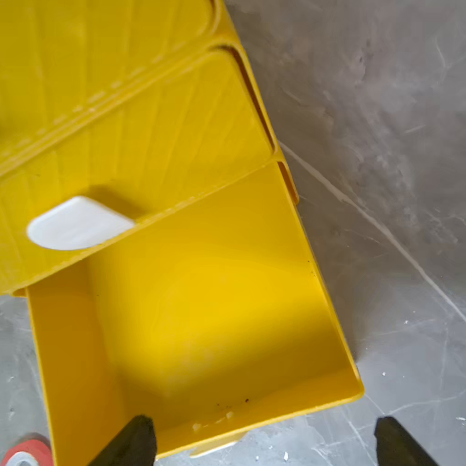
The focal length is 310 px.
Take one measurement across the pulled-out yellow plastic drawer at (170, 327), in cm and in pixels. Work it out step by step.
True size ≈ 19.3 cm
Endpoints: (41, 371), (320, 278)
Apparent size = √((320 − 41)² + (371 − 278)²) = 294 px
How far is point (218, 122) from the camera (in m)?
0.115
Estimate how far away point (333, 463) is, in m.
0.199
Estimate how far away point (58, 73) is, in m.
0.080
